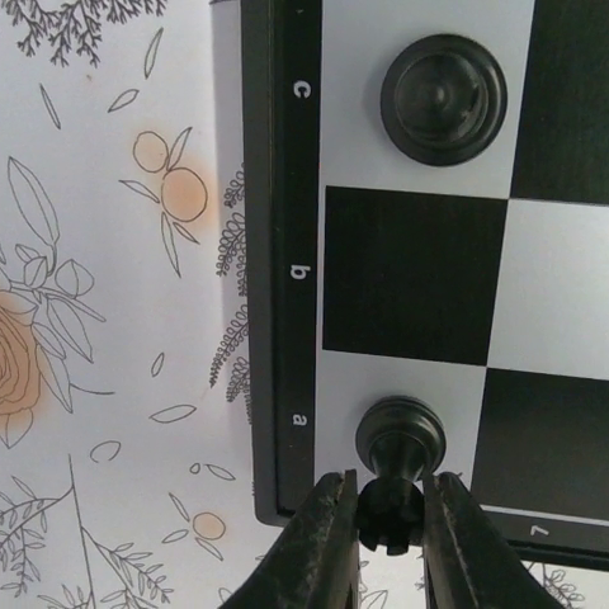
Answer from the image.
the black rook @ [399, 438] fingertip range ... 1.3 centimetres
